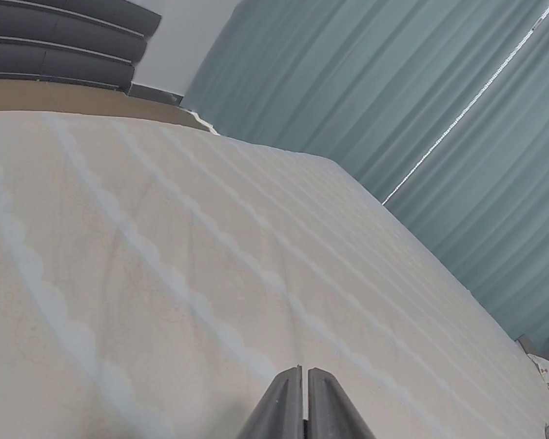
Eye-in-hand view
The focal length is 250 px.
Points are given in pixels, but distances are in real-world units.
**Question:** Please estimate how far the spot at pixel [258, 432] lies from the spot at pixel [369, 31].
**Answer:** Roughly 173.2 centimeters

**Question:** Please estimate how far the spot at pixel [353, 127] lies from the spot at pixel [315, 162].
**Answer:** Roughly 66.1 centimeters

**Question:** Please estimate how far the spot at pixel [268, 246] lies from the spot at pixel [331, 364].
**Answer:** Roughly 13.6 centimeters

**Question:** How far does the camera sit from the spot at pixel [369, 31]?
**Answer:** Roughly 122.7 centimeters

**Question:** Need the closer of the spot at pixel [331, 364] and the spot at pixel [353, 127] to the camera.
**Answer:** The spot at pixel [331, 364]

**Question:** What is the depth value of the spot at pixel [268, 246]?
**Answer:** Roughly 27.1 centimeters

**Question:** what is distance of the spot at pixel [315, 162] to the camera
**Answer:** Roughly 86.6 centimeters

